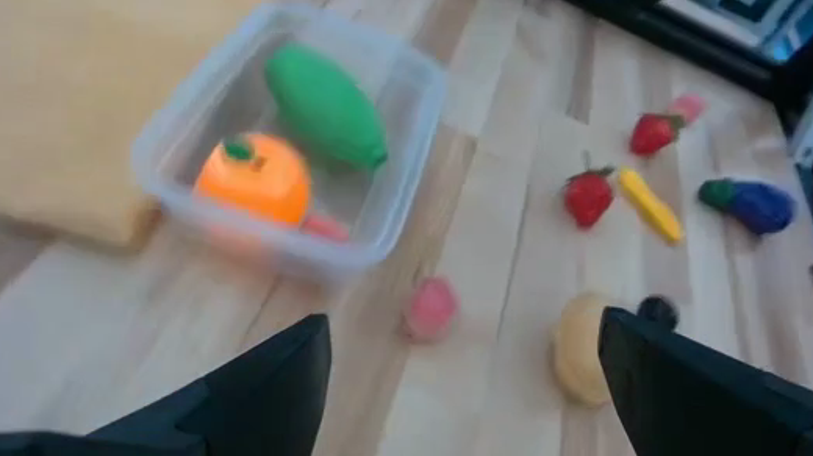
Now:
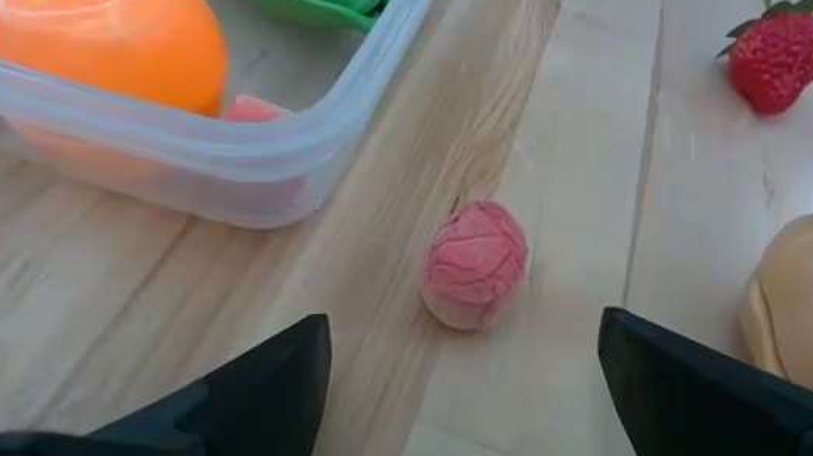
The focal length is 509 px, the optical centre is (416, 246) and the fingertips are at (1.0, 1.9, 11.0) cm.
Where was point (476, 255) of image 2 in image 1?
[434, 304]
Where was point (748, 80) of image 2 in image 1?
[573, 208]
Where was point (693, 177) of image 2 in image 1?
[541, 261]
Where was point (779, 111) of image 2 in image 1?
[589, 227]
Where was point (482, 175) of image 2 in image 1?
[431, 256]
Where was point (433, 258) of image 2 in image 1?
[413, 305]
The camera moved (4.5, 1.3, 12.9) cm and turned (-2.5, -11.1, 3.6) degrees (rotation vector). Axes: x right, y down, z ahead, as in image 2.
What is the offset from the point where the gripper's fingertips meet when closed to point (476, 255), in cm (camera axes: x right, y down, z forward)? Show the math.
Match in image 1: (434, 304)
Lens distortion: small
Corrected for the turn = (434, 304) rotated by (2.5, 11.1, -3.6) degrees = (537, 278)
Parallax in x = 537 - 476 = 61 px
Pixels from centre = 537 - 416 = 121 px
Depth = (focal length * move right - pixels from centre * move ahead) / parallax = (509 * 4.5 - 121 * 12.9) / 61 = (2290.5 - 1560.9) / 61 = 729.6 / 61 = 12.0 cm
Right of the camera = (x - centre x) * depth / focal length = (476 - 416) * 12.0 / 509 = 1.4 cm
Down from the camera = (y - centre y) * depth / focal length = (255 - 246) * 12.0 / 509 = 0.2 cm
From the fingertips = (right, down, depth) - fingertips = (1.4, 0.2, 12.0) - (1.0, 1.9, 11.0) = (0.4, -1.7, 1.0) cm
Is that point where the fingertips would close? no
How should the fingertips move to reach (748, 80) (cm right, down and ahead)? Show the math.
Match in image 1: (573, 208)
Lens distortion: small
Corrected for the turn = (573, 208) rotated by (2.5, 11.1, -3.6) degrees = (687, 167)
Parallax in y = 167 - 80 = 87 px
Pixels from centre = 167 - 246 = -79 px
Depth = (focal length * move down - pixels from centre * move ahead) / parallax = (509 * 1.3 - (-79) * 12.9) / 87 = (661.7 - (-1019.1)) / 87 = 1680.8 / 87 = 19.3 cm
Right of the camera ≈ 12.8 cm
Down from the camera ≈ -6.4 cm
From the fingertips = (right, down, depth) - fingertips = (12.8, -6.4, 19.3) - (1.0, 1.9, 11.0) = (11.8, -8.3, 8.3) cm
Is that point where the fingertips would close? no
